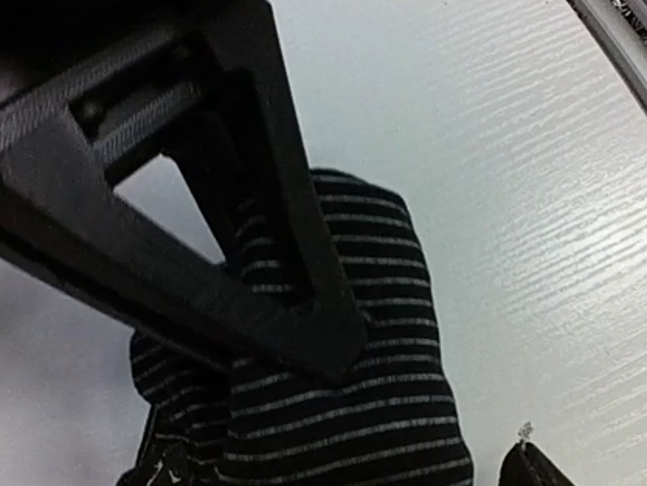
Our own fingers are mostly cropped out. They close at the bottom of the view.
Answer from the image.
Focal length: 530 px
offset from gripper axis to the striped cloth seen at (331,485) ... 0.1 inches to the left / 0.0 inches down.
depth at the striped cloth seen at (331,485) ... 3.6 inches.
